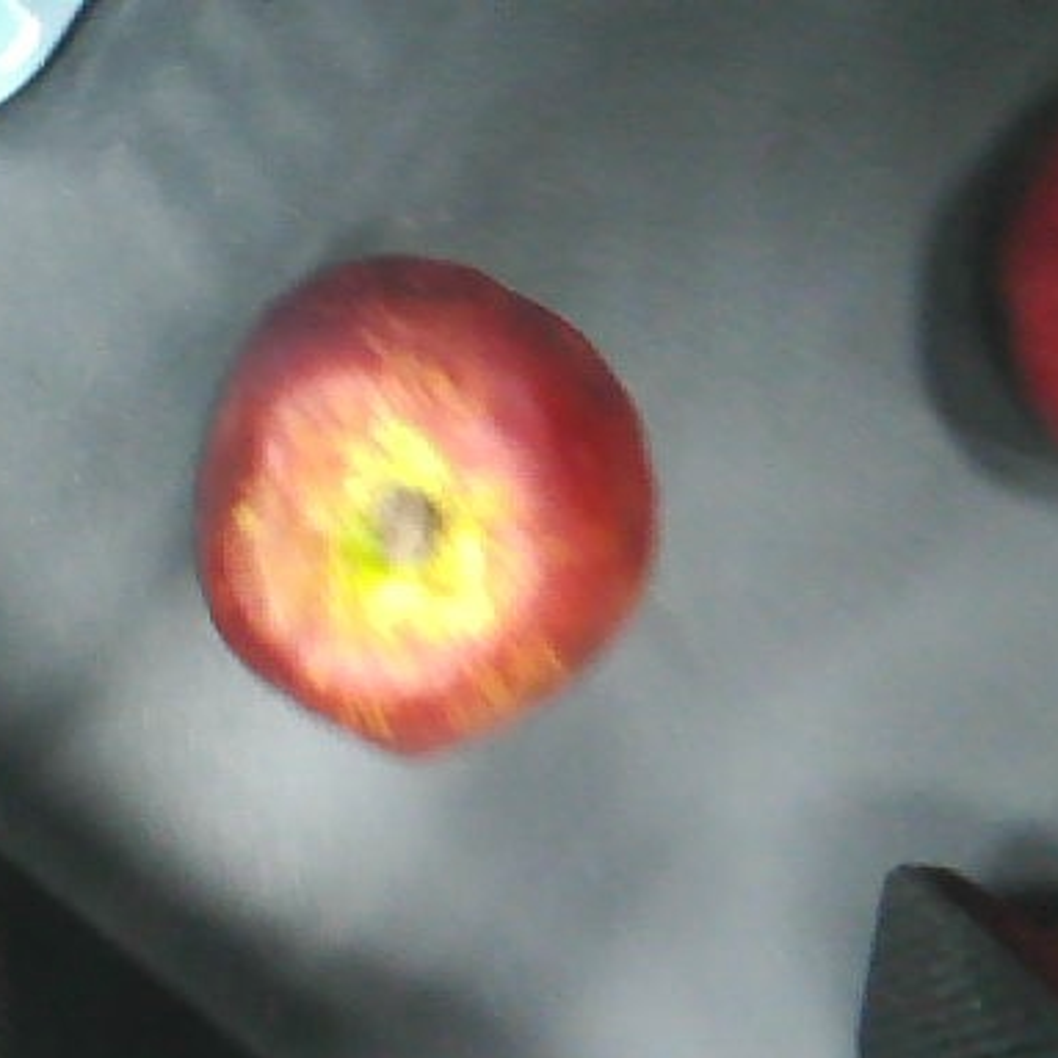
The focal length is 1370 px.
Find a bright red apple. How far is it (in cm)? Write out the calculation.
Position in the image: (429, 482)
Edge pixels: (221, 394), (624, 618)
Apparent size = √((624 - 221)² + (618 - 394)²) = 461 px
Actual size ≈ 6.8 cm
Depth = focal length × actual size / apparent size = 1370 × 6.8 / 461 = 20.2 cm
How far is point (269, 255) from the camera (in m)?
0.250
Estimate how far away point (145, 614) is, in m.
0.257
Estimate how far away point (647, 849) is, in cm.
26.1
